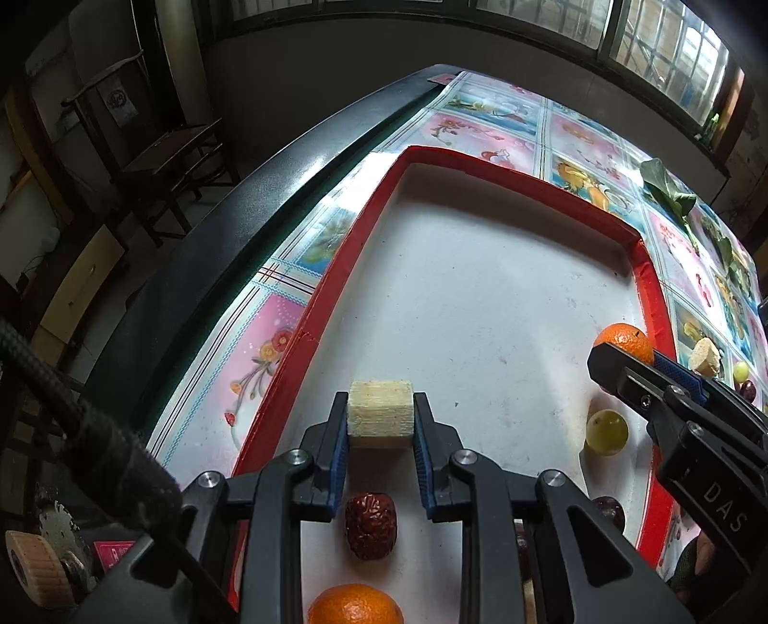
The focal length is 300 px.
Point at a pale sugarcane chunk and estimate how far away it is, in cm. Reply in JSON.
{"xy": [380, 414], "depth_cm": 9.8}
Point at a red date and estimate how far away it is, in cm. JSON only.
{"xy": [371, 524], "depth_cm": 8.8}
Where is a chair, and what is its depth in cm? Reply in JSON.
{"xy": [159, 159], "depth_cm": 73.7}
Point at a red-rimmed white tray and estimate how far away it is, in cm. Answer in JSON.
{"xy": [346, 255], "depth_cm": 13.9}
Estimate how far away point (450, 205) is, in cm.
18.6
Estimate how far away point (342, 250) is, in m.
0.135
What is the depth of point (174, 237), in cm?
107.6
